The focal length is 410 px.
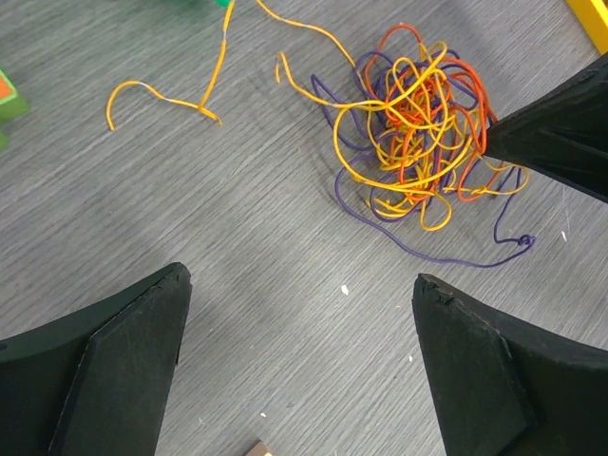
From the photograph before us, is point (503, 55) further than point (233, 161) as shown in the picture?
Yes

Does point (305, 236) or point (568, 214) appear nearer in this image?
point (305, 236)

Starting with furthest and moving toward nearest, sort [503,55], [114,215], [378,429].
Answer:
[503,55]
[378,429]
[114,215]

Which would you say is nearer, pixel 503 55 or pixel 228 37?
pixel 228 37

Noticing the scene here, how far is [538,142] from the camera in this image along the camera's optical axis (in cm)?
21.1

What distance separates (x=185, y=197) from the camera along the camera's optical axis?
0.210 meters

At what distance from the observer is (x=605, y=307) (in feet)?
1.034

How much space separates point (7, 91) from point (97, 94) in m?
0.038

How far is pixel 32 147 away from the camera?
188mm

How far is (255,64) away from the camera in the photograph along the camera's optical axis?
227 mm

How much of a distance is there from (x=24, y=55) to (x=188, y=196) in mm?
97

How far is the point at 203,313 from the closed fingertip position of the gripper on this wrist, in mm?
82

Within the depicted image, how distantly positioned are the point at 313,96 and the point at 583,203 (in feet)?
0.760

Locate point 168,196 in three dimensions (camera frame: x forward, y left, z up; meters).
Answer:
(0.207, 0.068, 0.016)

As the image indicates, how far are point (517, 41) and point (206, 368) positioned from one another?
308mm

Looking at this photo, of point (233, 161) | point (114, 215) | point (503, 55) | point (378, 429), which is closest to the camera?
point (114, 215)

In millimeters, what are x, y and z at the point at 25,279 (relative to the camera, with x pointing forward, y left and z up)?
(183, 125, -23)

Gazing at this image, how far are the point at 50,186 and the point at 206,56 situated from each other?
10.1 cm

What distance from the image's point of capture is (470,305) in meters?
0.104

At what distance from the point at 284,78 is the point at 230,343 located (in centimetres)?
14.9

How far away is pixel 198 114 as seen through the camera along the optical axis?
21.5cm

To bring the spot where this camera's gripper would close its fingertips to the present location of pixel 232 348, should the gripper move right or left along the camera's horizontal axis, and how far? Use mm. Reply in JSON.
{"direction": "left", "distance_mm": 36}

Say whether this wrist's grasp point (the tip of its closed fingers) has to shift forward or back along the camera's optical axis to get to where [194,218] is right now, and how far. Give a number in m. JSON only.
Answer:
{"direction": "forward", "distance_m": 0.062}

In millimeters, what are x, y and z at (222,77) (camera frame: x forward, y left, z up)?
(221, 44, 81)

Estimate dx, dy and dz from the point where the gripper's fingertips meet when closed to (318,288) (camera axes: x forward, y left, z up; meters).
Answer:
(0.083, -0.010, -0.015)

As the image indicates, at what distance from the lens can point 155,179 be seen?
20.6cm

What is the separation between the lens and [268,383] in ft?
0.718
